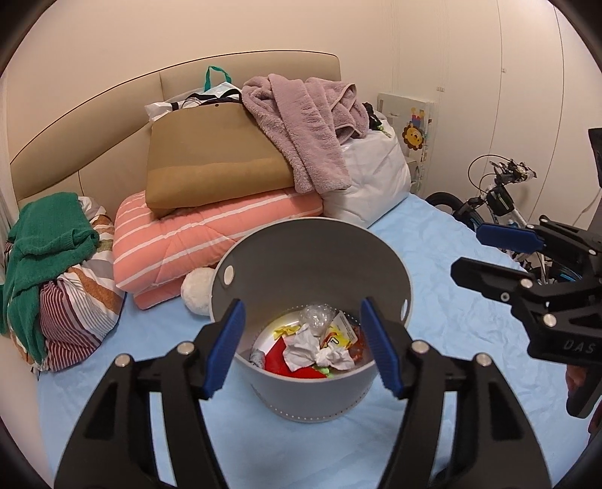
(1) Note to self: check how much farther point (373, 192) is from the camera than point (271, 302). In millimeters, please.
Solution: 272
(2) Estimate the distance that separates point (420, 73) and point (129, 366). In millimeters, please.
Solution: 1722
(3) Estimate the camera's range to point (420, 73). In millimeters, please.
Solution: 1035
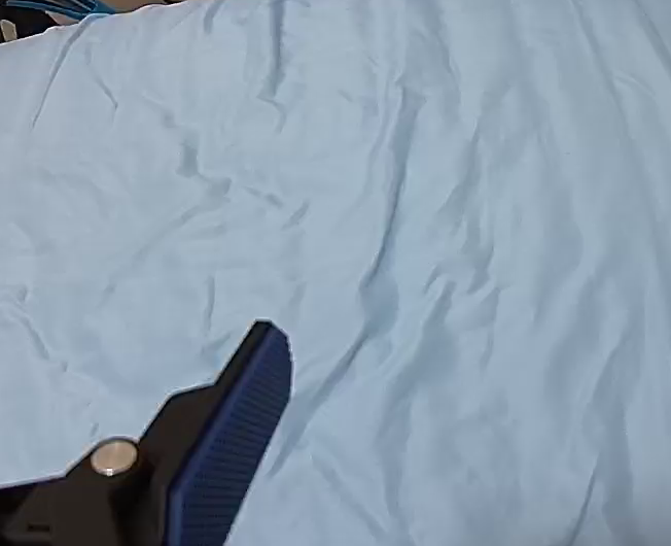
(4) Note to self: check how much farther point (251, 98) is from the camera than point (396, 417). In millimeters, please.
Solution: 164
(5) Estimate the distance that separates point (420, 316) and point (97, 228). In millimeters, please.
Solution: 285
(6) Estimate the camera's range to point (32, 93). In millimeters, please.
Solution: 628
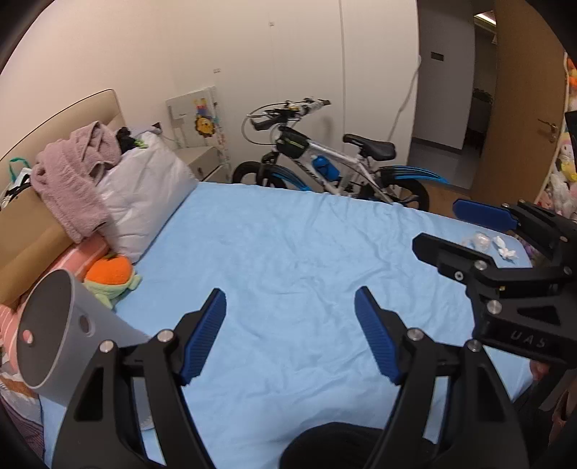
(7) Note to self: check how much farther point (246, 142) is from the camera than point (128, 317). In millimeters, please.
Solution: 943
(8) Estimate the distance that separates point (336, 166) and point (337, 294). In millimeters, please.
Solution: 759
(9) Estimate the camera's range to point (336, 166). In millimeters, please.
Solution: 1061
